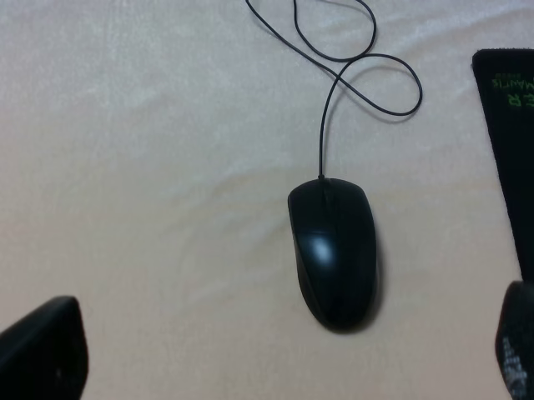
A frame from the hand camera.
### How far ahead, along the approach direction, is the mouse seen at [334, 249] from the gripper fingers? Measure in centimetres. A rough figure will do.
19 centimetres

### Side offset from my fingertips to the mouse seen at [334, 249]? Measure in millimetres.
right by 39 millimetres

